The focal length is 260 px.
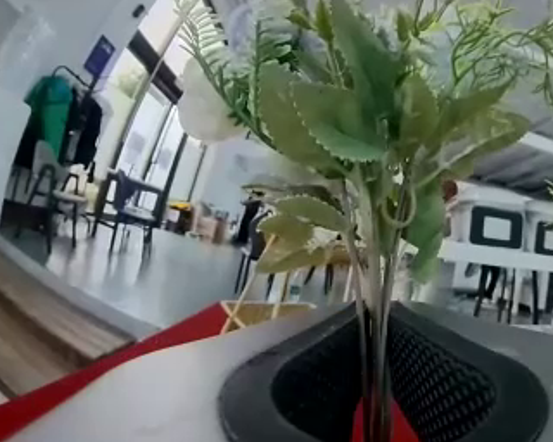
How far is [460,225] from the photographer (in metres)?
0.76

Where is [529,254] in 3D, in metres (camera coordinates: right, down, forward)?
(0.755, 0.145, 0.563)

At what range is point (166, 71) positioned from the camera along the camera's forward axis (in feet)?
13.16

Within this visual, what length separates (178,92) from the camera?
4.48 metres

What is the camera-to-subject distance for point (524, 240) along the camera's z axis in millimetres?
706

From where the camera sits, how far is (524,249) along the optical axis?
0.71 metres

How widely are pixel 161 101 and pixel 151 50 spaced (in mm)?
904

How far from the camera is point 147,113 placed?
408.4cm

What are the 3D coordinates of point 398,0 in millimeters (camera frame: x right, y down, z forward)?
(749, -1555, 1288)

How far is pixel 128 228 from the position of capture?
131.41 inches

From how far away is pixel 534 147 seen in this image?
1.878ft

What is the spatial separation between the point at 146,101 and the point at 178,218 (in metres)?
2.19

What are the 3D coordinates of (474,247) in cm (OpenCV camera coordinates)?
(55.8, 10.1, 61.5)

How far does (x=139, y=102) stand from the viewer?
3777 millimetres
